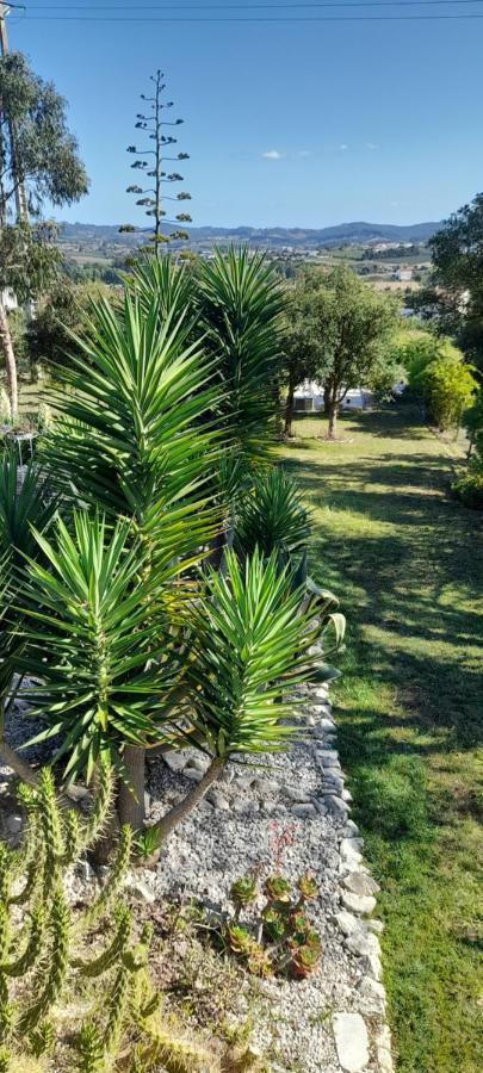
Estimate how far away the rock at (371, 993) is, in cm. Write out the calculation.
Edges: (368, 976), (368, 1015)
Real size ≈ 18.6 cm
Size in pixels = 1015 − 976 = 39 px
Focal length ≈ 640 px
Distance = focal length × real size / size in pixels = 640 × 18.6 / 39 = 305.2 cm
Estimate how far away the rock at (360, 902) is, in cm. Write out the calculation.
Edges: (340, 899), (375, 907)
Real size ≈ 19.8 cm
Size in pixels = √((375 − 340)² + (907 − 899)²) = 36 px
Distance = focal length × real size / size in pixels = 640 × 19.8 / 36 = 352.0 cm
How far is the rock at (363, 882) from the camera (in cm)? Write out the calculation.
Edges: (344, 877), (378, 892)
Real size ≈ 21.5 cm
Size in pixels = √((378 − 344)² + (892 − 877)²) = 37 px
Distance = focal length × real size / size in pixels = 640 × 21.5 / 37 = 371.9 cm
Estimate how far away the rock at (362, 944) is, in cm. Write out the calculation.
Edges: (346, 944), (379, 944)
Real size ≈ 17.3 cm
Size in pixels = 379 − 346 = 33 px
Distance = focal length × real size / size in pixels = 640 × 17.3 / 33 = 335.5 cm
